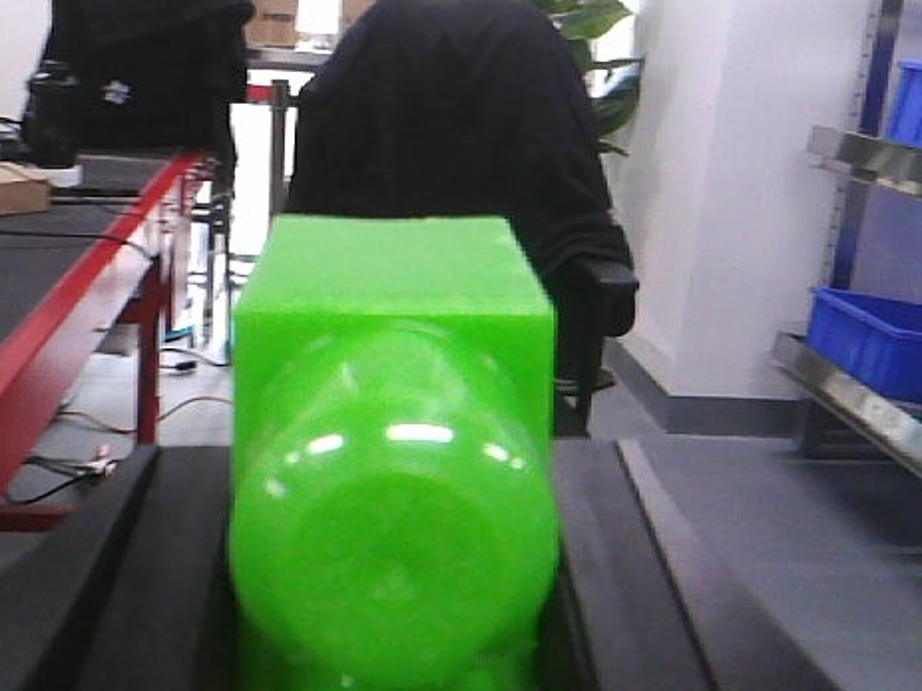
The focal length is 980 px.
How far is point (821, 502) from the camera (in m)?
2.387
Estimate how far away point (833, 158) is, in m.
2.328
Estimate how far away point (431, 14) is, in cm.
187.6
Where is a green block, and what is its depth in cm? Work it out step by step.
Location: (393, 311)
Edges: (231, 480), (550, 480)
Apparent size = 550 - 231 = 319 px
Real size ≈ 2.8 cm
Distance from the camera = focal length * real size / apparent size = 980 * 2.8 / 319 = 8.6 cm
